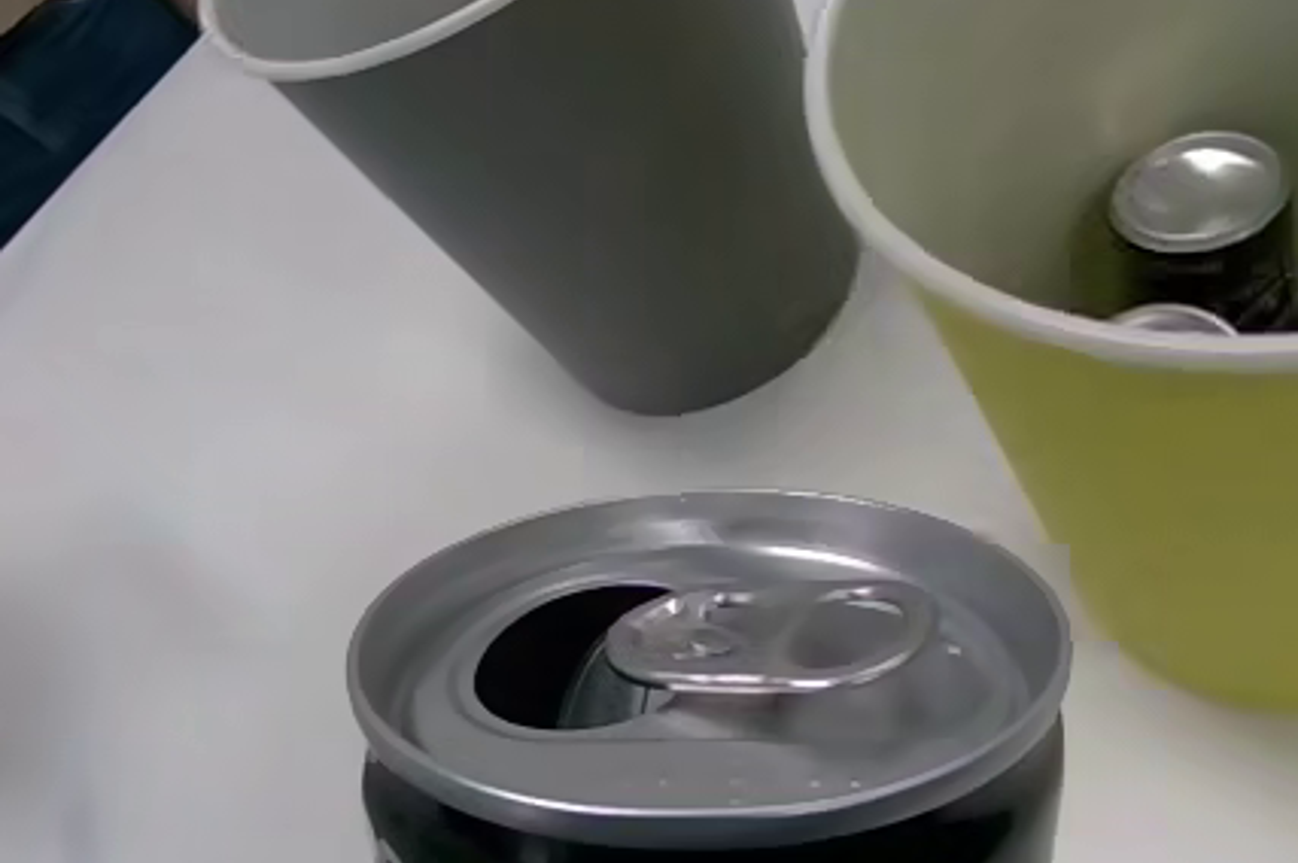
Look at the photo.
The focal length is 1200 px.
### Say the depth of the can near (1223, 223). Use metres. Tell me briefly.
The can near (1223, 223) lies at roughly 0.353 metres from the camera.

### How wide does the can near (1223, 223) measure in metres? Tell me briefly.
The can near (1223, 223) is roughly 0.051 metres across.

